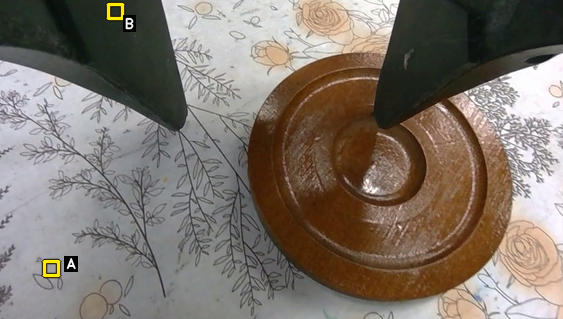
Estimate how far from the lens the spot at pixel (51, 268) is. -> Maybe 13 centimetres.
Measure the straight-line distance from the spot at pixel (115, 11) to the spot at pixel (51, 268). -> Looks like 10 centimetres.
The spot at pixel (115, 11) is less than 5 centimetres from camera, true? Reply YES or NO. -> NO
